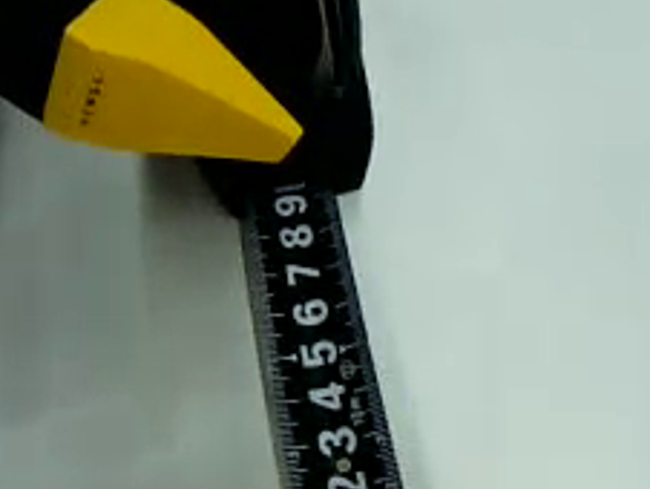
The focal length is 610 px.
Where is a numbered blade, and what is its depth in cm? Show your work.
Location: (343, 487)
Opposite edges: (267, 399), (374, 374)
Size in pixels = sqrt((374 - 267)^2 + (399 - 374)^2) = 110 px
Actual size: about 2.2 cm
Depth = focal length * actual size / size in pixels = 610 * 2.2 / 110 = 12.2 cm
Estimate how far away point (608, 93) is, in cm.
17.3
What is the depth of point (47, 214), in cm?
16.1
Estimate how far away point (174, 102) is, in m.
0.102
